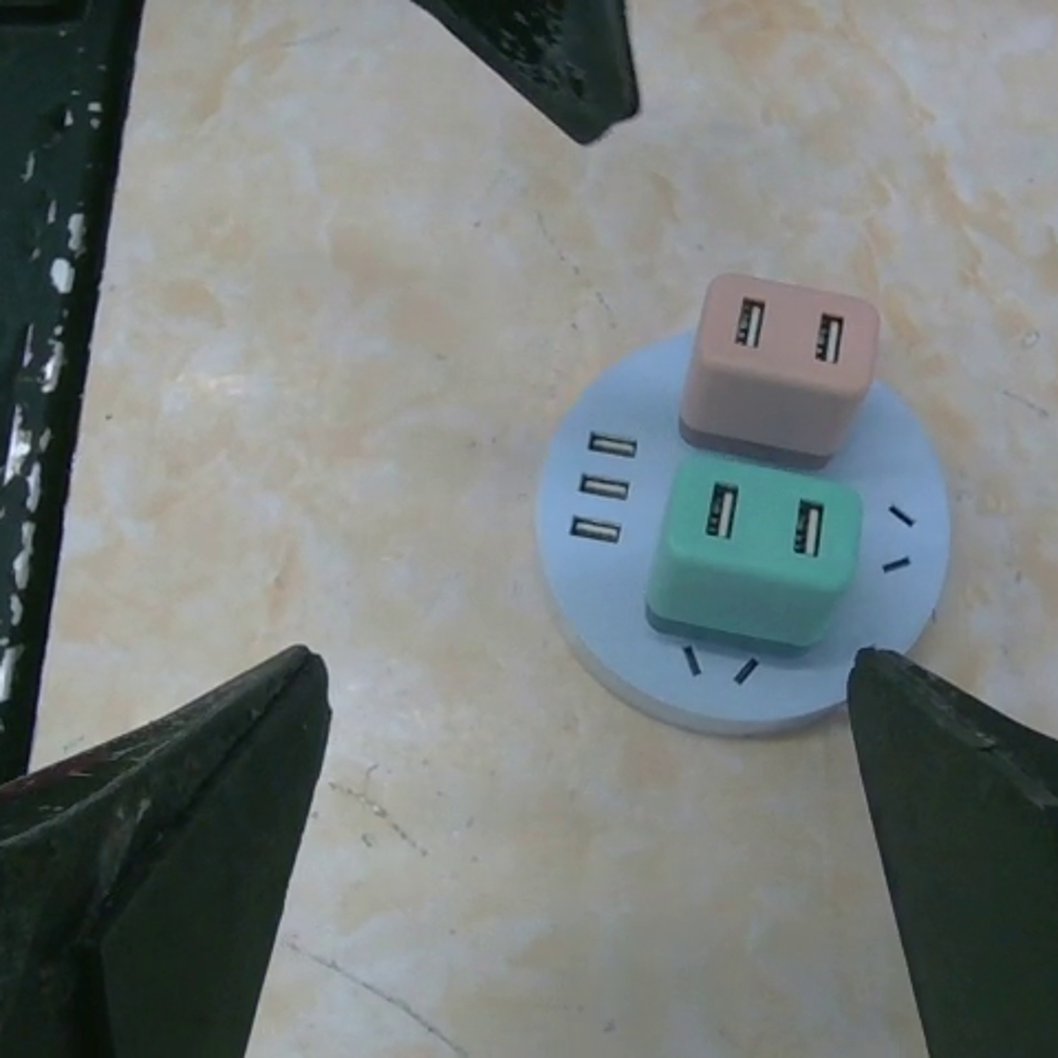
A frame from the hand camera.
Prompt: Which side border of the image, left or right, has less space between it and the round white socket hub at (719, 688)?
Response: right

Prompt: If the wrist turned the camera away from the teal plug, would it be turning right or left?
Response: left

